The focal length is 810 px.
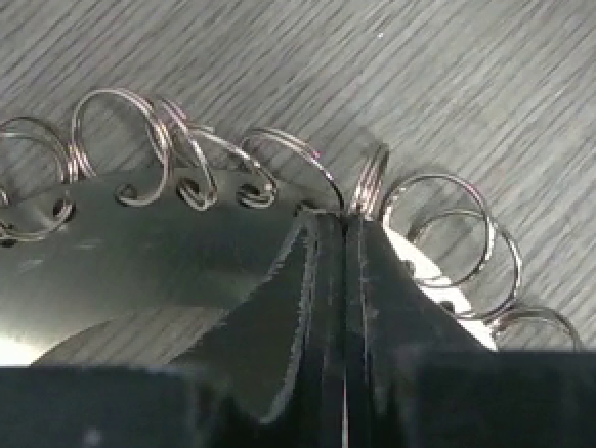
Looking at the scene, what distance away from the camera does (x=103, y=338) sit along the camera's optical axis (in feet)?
0.53

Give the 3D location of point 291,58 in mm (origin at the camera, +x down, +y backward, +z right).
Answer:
(-32, -154, -1)

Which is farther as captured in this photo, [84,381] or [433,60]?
[433,60]

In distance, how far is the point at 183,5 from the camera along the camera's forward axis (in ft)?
0.50

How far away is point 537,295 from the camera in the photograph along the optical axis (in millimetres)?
163

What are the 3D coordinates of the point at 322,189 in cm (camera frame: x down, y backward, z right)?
(-0.7, -15.8, 0.5)

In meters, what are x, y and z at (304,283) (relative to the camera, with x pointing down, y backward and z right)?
(0.008, -0.110, 0.001)

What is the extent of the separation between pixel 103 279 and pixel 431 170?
0.07 meters

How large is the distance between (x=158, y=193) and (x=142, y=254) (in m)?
0.01

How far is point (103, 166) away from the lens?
15.6 centimetres

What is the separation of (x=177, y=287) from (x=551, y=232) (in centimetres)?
7.5

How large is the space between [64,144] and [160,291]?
33 mm

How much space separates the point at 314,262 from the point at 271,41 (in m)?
0.05

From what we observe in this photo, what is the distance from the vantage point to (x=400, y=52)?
0.15 metres

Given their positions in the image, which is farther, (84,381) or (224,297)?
(224,297)

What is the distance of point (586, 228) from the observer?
0.16 metres

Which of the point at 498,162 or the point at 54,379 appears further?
the point at 498,162

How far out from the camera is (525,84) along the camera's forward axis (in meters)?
0.16

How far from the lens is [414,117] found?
6.16 inches

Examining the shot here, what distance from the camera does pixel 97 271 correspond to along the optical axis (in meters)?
0.16
